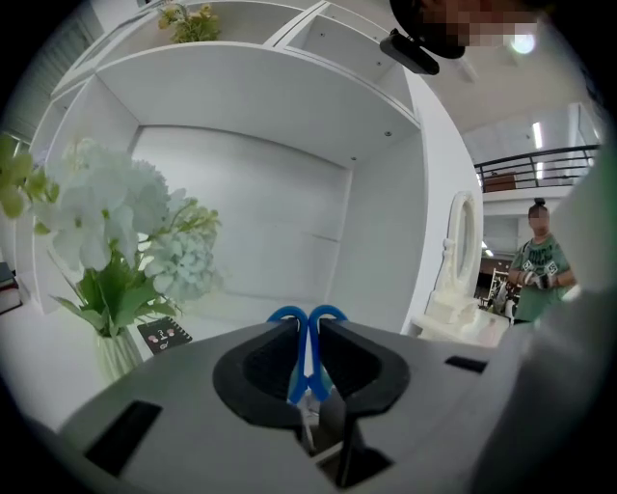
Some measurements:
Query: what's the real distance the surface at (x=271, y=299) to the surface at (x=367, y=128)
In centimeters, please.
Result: I get 46.3cm.
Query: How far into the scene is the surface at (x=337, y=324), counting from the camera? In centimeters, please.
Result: 9.3cm.
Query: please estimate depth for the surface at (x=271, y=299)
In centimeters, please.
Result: I'd estimate 37.0cm.
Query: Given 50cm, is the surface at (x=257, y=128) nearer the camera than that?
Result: Yes
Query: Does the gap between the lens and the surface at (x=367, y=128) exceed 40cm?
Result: No
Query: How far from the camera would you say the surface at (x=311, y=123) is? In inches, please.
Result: Somewhere near 10.2in.
